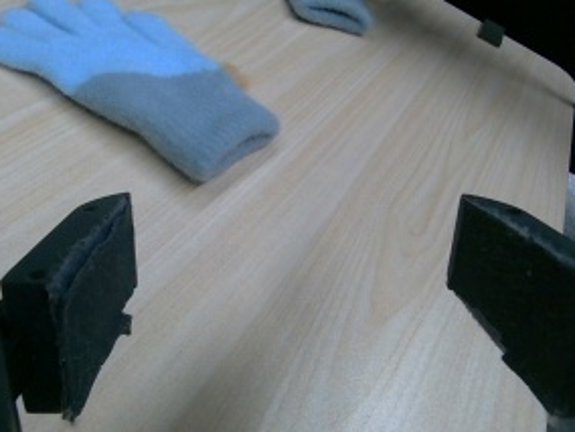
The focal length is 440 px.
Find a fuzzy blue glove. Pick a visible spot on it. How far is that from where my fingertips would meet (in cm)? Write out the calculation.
Where the fingertips would meet: at (292, 222), depth ≈ 11.4 cm
Fuzzy blue glove: at (110, 55), depth ≈ 19.6 cm
Ahead = object depth - fingertip depth = 19.6 - 11.4 = 8.2 cm
Right of the fingertips ≈ -7.4 cm
Down from the fingertips ≈ -6.9 cm
Total distance = √(ahead² + right² + down²) = √(8.2² + (-7.4)² + (-6.9)²) = 13.0 cm
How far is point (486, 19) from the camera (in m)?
0.40
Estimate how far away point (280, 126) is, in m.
0.22
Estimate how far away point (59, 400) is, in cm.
6.6
